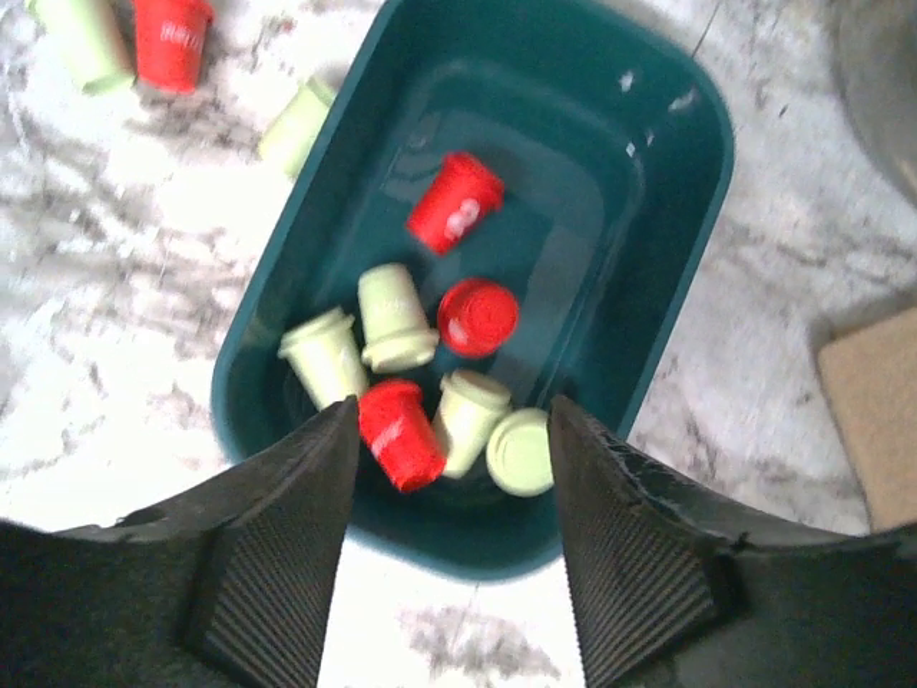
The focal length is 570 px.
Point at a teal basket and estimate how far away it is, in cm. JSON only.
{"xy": [603, 129], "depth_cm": 29.5}
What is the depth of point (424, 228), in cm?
26.5
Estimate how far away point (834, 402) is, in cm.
30.0
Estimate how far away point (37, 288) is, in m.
0.270
